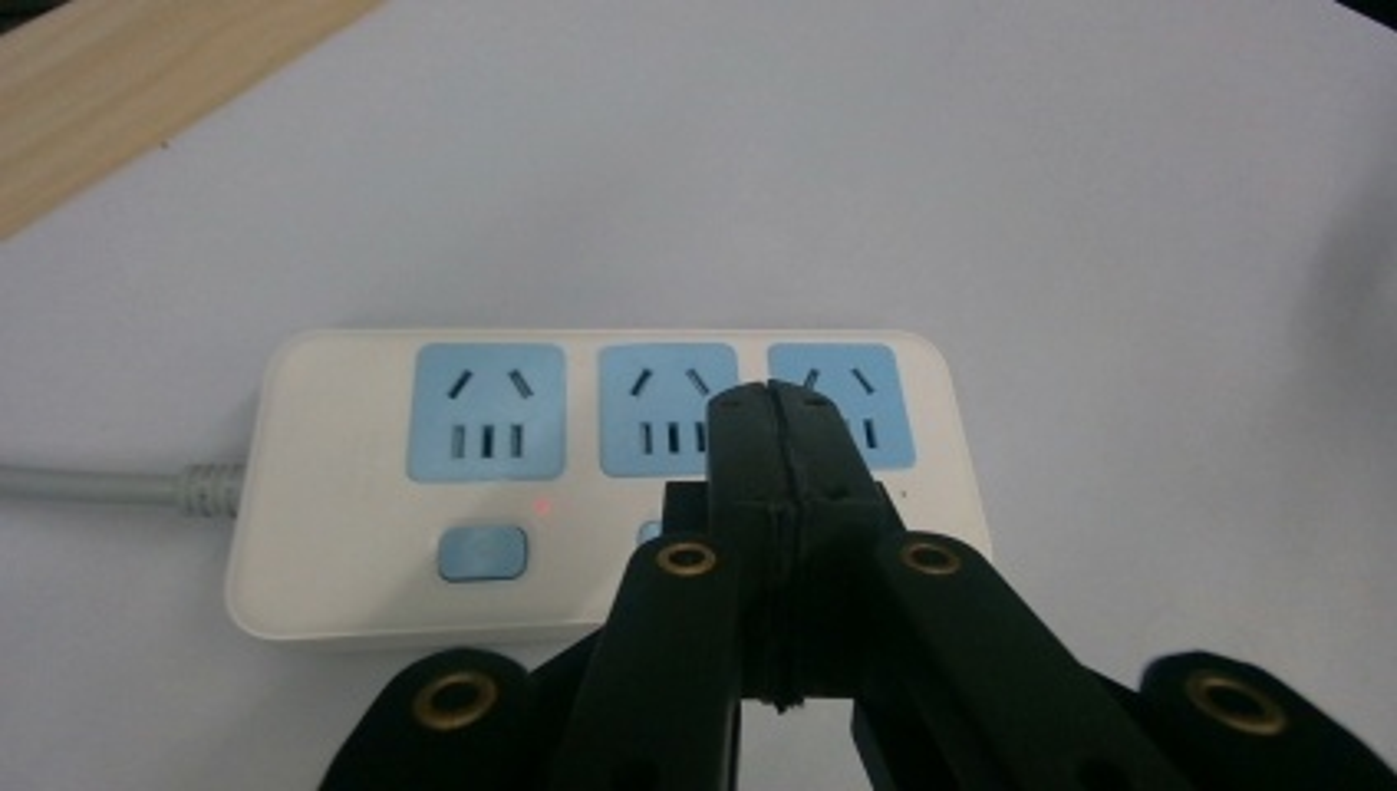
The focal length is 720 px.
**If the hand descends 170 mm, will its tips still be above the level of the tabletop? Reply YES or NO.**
NO

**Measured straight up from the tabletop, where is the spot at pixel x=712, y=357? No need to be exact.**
31 mm

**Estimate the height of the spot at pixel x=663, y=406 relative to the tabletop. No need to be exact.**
31 mm

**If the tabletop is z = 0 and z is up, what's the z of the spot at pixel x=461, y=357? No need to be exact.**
31 mm

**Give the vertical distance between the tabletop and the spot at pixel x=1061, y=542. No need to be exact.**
0 mm

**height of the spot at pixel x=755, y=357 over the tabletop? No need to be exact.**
31 mm

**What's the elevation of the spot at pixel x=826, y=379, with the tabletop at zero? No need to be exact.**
31 mm

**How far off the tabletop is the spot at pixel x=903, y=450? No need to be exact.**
30 mm

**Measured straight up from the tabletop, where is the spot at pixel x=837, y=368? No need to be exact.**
30 mm

